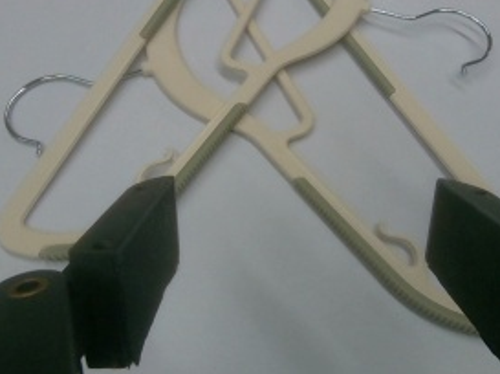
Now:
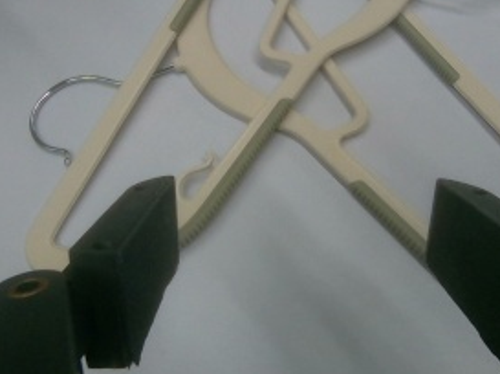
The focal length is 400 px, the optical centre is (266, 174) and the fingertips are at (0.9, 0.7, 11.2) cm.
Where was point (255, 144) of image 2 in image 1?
[211, 143]
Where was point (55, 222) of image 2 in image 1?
[26, 205]
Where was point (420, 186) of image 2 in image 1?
[356, 185]
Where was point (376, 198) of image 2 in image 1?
[317, 195]
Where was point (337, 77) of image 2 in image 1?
[289, 86]
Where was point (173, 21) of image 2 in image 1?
[143, 28]
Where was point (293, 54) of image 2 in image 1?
[251, 63]
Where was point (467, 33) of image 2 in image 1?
[405, 53]
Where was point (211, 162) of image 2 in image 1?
[171, 157]
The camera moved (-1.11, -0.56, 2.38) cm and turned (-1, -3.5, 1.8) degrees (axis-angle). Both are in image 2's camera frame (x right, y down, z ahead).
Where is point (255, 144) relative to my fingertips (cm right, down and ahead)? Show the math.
In image 1: (211, 143)
Lens distortion: small
With the camera's turn undone = (211, 143) rotated by (1, 3.5, -1.8) degrees = (235, 138)
Parallax in x = 235 − 255 = -20 px
Pixels from centre = 235 − 266 = -31 px
Depth = (focal length × move right − pixels from centre × move ahead) / parallax = (400 × (-1.11) − (-31) × 2.38) / (-20) = (-444 − (-73.78)) / (-20) = -370.22 / (-20) = 18.5 cm
Right of the camera = (x − centre x) × depth / focal length = (255 − 266) × 18.5 / 400 = -0.5 cm
Down from the camera = (y − centre y) × depth / focal length = (144 − 174) × 18.5 / 400 = -1.4 cm
From the fingertips = (right, down, depth) − fingertips = (-0.5, -1.4, 18.5) − (0.9, 0.7, 11.2) = (-1.4, -2.1, 7.3) cm
Would the fingertips close on that exact spot? no
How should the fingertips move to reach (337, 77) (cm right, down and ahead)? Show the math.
In image 1: (289, 86)
Lens distortion: small
With the camera's turn undone = (289, 86) rotated by (1, 3.5, -1.8) degrees = (311, 77)
Parallax in x = 311 − 337 = -26 px
Pixels from centre = 311 − 266 = 45 px
Depth = (focal length × move right − pixels from centre × move ahead) / parallax = (400 × (-1.11) − 45 × 2.38) / (-26) = (-444 − 107.1) / (-26) = -551.1 / (-26) = 21.2 cm
Right of the camera = (x − centre x) × depth / focal length = (337 − 266) × 21.2 / 400 = 3.8 cm
Down from the camera = (y − centre y) × depth / focal length = (77 − 174) × 21.2 / 400 = -5.1 cm
From the fingertips = (right, down, depth) − fingertips = (3.8, -5.1, 21.2) − (0.9, 0.7, 11.2) = (2.9, -5.8, 10.0) cm
Would the fingertips close on that exact spot? no
